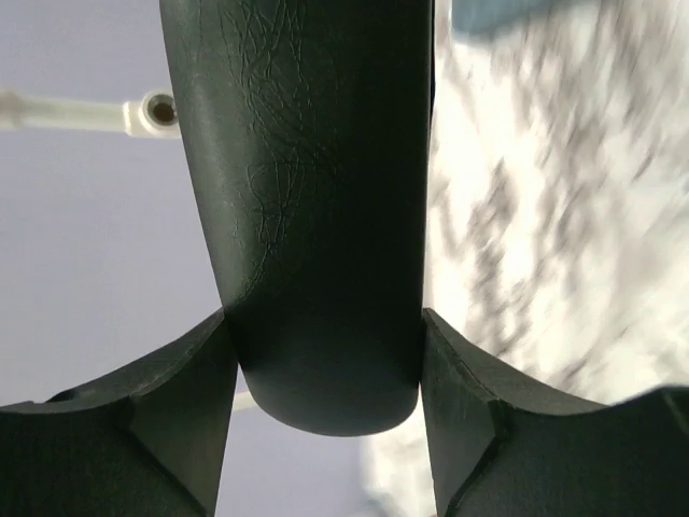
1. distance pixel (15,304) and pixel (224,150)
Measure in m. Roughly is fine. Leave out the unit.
0.59
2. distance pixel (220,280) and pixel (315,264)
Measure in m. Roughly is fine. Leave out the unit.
0.03
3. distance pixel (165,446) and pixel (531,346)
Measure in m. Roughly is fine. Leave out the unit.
0.39
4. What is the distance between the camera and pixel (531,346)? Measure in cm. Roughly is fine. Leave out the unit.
41
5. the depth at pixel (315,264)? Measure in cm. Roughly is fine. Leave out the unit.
11
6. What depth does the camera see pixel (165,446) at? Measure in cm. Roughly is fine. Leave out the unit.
8
